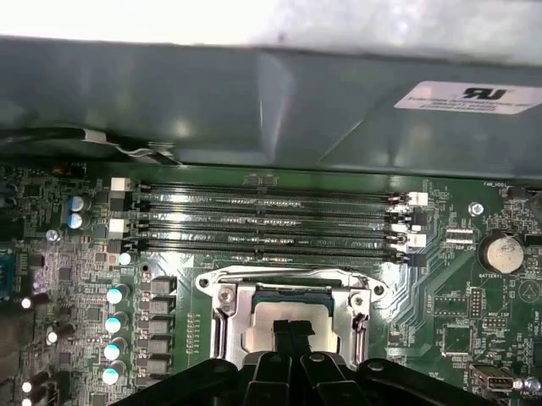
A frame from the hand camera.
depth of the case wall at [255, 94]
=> 8.1 cm
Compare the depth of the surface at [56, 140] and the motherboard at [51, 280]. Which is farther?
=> the motherboard at [51, 280]
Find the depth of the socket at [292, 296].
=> 17.4 cm
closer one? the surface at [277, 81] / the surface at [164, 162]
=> the surface at [277, 81]
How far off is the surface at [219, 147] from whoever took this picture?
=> 15.6 cm
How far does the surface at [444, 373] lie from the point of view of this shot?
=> 18.2 cm
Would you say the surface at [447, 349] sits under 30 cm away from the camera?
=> yes
